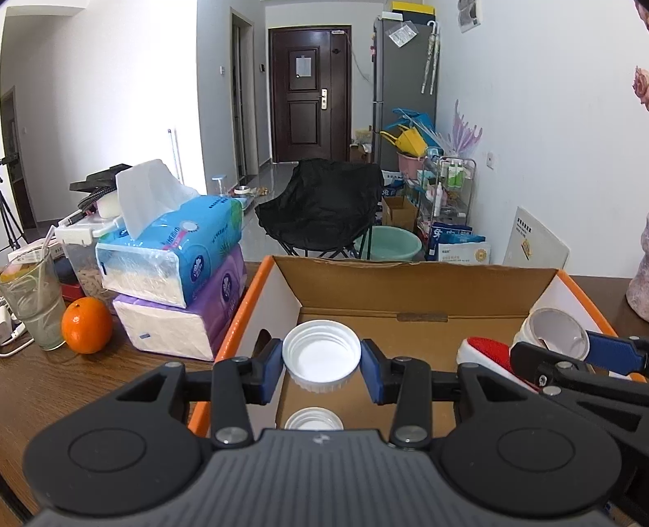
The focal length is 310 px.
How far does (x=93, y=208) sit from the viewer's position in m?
0.294

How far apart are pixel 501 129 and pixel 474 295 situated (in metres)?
1.443

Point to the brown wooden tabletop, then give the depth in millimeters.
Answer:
[103, 378], 229 millimeters

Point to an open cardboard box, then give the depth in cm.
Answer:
[418, 284], 29.6 cm

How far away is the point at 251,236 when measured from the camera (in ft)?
7.314

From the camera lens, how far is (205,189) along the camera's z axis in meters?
2.455

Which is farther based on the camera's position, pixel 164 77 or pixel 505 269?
pixel 164 77

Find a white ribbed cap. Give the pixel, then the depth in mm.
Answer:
(321, 355), 143 mm

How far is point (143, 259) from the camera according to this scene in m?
0.215

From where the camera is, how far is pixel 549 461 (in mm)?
39

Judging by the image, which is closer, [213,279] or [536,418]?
[536,418]

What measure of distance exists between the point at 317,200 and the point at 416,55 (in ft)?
5.950

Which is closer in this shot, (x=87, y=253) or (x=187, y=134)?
(x=87, y=253)

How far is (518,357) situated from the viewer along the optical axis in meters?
0.132

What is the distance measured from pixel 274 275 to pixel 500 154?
152.4cm

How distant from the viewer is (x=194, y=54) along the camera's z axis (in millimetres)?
1830

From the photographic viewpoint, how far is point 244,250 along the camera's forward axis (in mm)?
2061

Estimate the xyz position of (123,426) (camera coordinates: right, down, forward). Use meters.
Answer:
(-0.046, 0.037, 0.052)

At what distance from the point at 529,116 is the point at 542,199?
1.252 feet

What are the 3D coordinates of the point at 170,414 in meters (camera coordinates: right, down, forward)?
(-0.039, 0.038, 0.064)

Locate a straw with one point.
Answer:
(41, 278)
